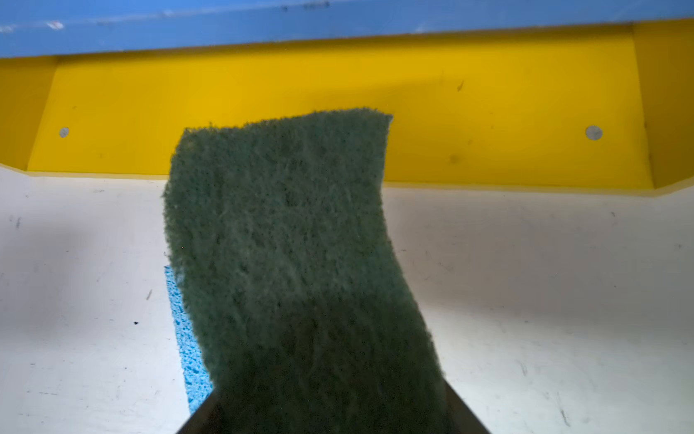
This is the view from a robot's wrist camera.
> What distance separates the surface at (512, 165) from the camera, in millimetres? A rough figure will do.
197 millimeters
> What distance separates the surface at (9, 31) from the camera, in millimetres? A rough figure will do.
93 millimeters
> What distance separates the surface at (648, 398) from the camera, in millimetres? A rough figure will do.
170 millimeters
